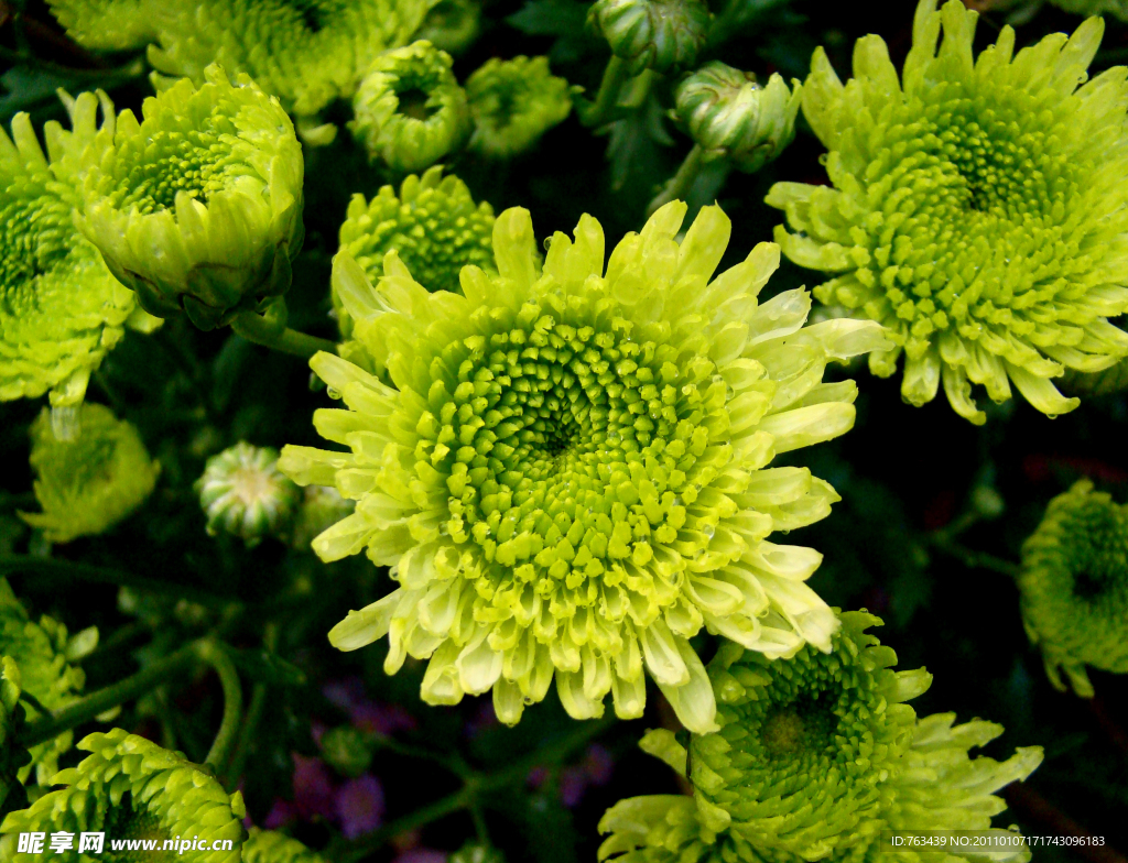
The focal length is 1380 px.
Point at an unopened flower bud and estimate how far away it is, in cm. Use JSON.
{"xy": [738, 113], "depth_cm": 16.3}
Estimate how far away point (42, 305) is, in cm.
17.4
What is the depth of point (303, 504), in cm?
18.1
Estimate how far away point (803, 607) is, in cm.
14.5
